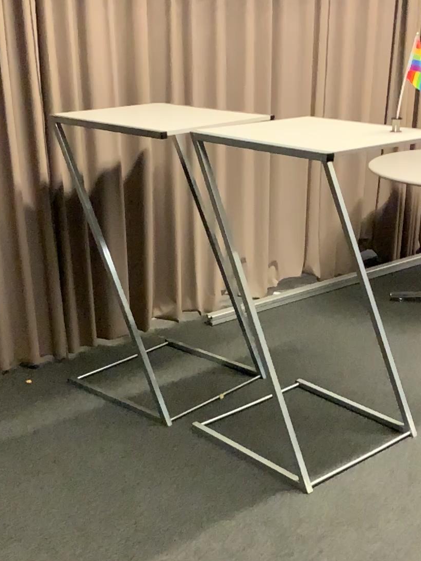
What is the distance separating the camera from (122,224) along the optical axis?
12.2ft

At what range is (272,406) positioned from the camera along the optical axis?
3.15 meters

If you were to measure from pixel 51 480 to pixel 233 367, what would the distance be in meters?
1.09

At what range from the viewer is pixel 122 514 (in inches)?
99.7

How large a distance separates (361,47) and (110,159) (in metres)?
1.61

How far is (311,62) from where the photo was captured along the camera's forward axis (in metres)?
4.26

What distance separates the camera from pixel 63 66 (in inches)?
135

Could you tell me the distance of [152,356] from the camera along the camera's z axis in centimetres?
371

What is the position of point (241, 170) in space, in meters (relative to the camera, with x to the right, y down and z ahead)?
(0.16, -0.56, 4.23)

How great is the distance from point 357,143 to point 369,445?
3.54ft

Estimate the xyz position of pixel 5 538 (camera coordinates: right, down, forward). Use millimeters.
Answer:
(-607, 763, 2411)

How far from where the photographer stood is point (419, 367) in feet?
11.7

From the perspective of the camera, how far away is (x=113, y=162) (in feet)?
12.1

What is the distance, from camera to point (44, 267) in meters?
3.57

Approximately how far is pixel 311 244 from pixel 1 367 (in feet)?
6.16

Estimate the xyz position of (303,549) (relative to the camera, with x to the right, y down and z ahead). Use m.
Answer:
(0.27, 0.78, 2.35)
